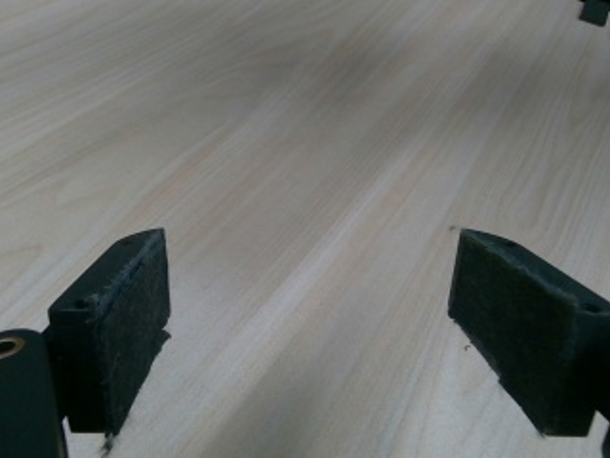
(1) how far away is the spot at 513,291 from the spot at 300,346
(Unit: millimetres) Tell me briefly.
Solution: It's about 92 mm.
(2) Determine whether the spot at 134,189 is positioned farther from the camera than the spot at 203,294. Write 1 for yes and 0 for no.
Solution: 1
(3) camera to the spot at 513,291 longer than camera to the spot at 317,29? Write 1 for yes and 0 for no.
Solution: 0
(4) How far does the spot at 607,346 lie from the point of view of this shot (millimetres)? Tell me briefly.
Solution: Approximately 71 mm.
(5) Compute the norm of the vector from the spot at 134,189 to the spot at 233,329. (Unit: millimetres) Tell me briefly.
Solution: Looks like 84 mm.
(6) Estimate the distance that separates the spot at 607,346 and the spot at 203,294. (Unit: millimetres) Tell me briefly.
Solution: Straight line: 129 mm.
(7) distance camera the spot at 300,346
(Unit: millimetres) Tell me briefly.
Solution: 158 mm.
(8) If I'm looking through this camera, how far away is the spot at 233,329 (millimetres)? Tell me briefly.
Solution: 157 mm from the camera.
